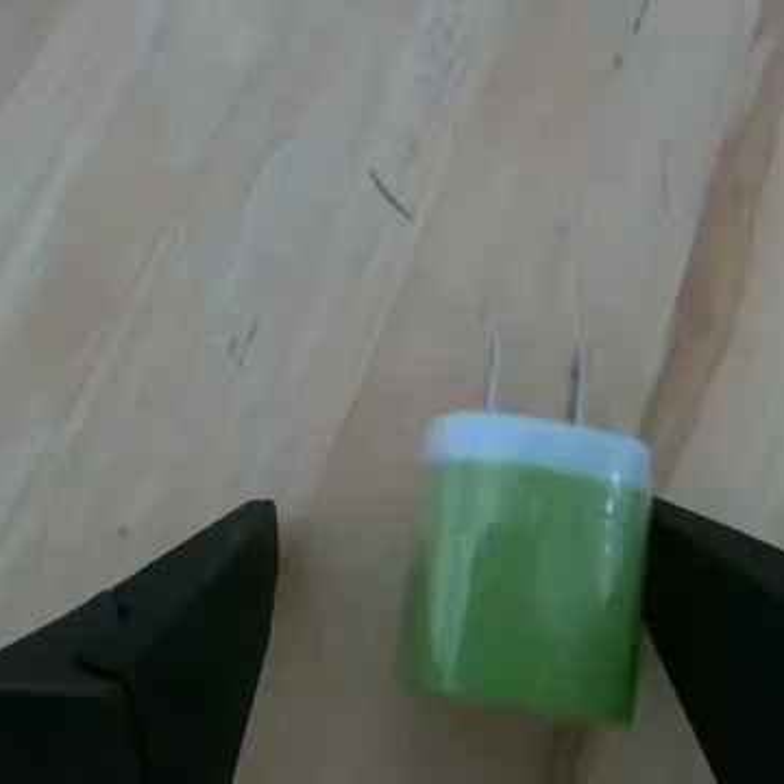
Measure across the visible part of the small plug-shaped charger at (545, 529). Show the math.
Physical size ≈ 3.0 cm
Endpoints: (424, 520), (645, 538)
Size in pixels = √((645 - 424)² + (538 - 520)²) = 222 px
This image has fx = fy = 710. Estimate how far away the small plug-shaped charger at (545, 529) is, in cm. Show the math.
Distance = focal length × physical size / size in pixels = 710 × 3.0 / 222 = 9.6 cm
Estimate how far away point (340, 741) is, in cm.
10.4
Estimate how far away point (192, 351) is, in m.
0.124
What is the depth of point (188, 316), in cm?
12.6
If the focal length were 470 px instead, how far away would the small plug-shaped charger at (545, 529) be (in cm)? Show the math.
Distance = focal length × physical size / size in pixels = 470 × 3.0 / 222 = 6.4 cm
